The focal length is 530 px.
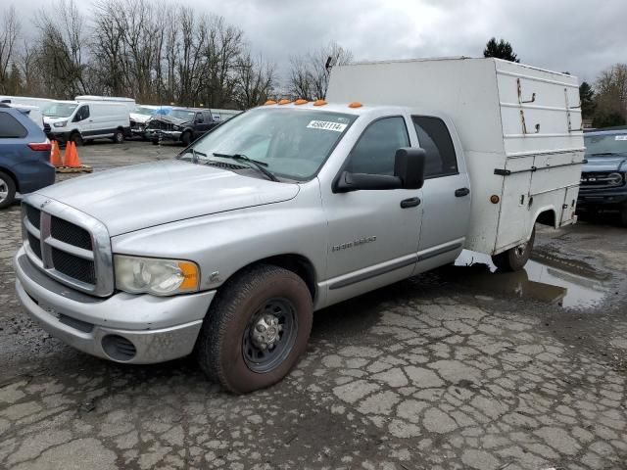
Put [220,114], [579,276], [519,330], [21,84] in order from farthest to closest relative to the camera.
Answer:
[21,84], [220,114], [579,276], [519,330]

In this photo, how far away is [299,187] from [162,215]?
3.15 feet

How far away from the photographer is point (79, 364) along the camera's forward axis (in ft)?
11.6

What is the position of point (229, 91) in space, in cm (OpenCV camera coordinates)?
(-842, -1443, 5294)

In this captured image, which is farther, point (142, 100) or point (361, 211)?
point (142, 100)

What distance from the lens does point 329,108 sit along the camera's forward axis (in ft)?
14.1

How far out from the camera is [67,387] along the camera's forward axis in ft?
10.7

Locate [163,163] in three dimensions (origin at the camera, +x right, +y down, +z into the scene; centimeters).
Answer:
(-118, -57, 415)

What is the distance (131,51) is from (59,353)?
52589mm

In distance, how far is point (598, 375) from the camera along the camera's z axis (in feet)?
12.4

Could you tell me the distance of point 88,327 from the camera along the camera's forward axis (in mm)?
2852

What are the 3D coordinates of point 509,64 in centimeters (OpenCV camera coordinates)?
(191, -166, 512)

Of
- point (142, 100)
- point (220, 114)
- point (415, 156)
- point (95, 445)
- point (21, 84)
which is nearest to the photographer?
point (95, 445)

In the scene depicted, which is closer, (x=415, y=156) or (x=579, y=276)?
(x=415, y=156)

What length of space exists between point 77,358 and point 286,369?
1456 millimetres

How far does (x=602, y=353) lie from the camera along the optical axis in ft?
13.6

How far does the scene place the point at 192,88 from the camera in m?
54.1

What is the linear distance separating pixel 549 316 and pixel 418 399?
2248mm

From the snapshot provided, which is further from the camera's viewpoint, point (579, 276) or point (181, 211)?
point (579, 276)

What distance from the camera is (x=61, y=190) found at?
3352mm

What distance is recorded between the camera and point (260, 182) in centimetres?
349

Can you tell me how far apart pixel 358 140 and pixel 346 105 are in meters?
0.57

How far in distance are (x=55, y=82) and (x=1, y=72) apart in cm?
575
